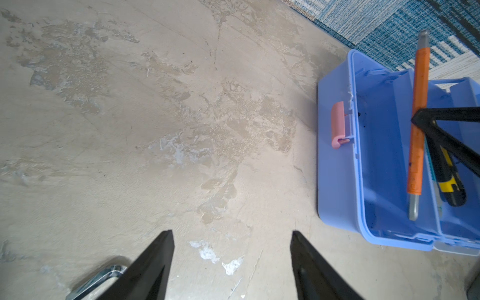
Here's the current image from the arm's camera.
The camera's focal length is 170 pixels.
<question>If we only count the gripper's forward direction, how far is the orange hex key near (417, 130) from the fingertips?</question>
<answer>12.0 cm</answer>
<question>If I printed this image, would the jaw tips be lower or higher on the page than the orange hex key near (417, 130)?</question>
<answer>Lower</answer>
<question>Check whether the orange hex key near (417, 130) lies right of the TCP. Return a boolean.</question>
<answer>True</answer>
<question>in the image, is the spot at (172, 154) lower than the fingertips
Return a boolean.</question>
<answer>False</answer>
